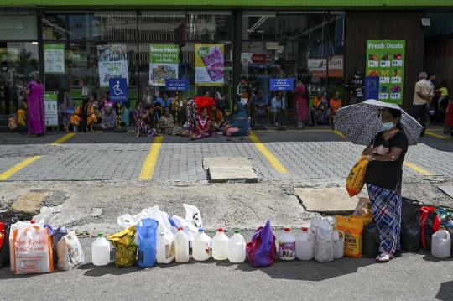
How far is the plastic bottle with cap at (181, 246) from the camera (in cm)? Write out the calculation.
Endpoints: (180, 226), (182, 263)
True size ≈ 40.1 cm
Apparent size = √((182 − 180)² + (263 − 226)²) = 37 px
Focal length ≈ 550 px
Depth = focal length × true size / apparent size = 550 × 40.1 / 37 = 596.1 cm
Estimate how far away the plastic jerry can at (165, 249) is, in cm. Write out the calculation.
Endpoints: (165, 230), (165, 263)
True size ≈ 35.8 cm
Apparent size = 263 − 230 = 33 px
Depth = focal length × true size / apparent size = 550 × 35.8 / 33 = 596.7 cm
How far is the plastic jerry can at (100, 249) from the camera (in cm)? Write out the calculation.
Endpoints: (100, 232), (100, 265)
True size ≈ 36.7 cm
Apparent size = 265 − 232 = 33 px
Depth = focal length × true size / apparent size = 550 × 36.7 / 33 = 611.7 cm
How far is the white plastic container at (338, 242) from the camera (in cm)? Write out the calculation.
Endpoints: (337, 225), (337, 258)
True size ≈ 37.1 cm
Apparent size = 258 − 225 = 33 px
Depth = focal length × true size / apparent size = 550 × 37.1 / 33 = 618.3 cm
